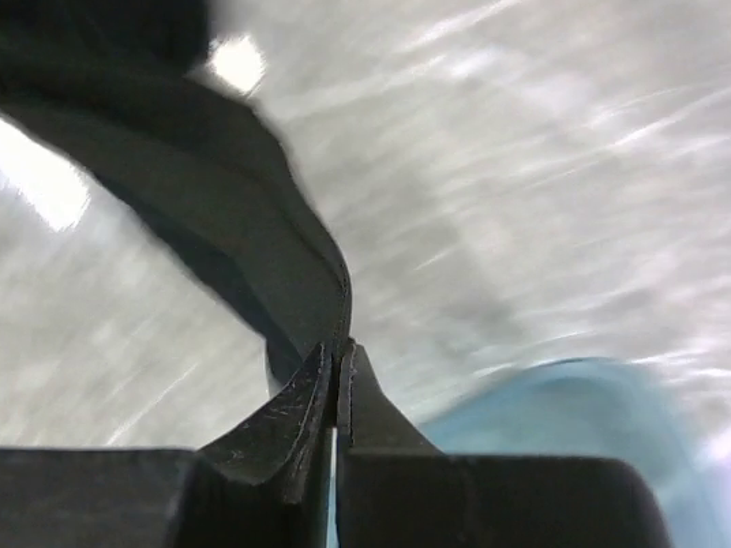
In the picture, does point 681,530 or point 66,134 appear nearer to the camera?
point 66,134

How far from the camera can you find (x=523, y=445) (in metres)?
0.419

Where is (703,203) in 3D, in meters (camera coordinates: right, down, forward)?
(0.262, -0.054, 0.418)

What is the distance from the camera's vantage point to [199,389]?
0.365 meters

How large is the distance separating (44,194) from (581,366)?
0.399 m

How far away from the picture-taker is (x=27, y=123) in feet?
1.058

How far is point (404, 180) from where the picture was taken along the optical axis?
0.372m

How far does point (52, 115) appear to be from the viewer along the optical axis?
32.4cm

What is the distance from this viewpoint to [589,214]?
40.1cm

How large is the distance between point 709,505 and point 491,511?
0.550 meters

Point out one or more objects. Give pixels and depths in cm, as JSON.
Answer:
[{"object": "underwear", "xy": [232, 203], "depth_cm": 34.1}]

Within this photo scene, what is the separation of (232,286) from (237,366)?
57 mm

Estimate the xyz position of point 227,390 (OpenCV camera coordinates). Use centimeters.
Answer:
(-9.6, 8.1, 36.9)

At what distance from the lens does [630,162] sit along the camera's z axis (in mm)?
402

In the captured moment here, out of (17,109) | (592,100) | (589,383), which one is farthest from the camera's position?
(589,383)

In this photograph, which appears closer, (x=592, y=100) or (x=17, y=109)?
(x=17, y=109)

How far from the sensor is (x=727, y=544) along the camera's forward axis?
43.6cm

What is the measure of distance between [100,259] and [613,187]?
364mm
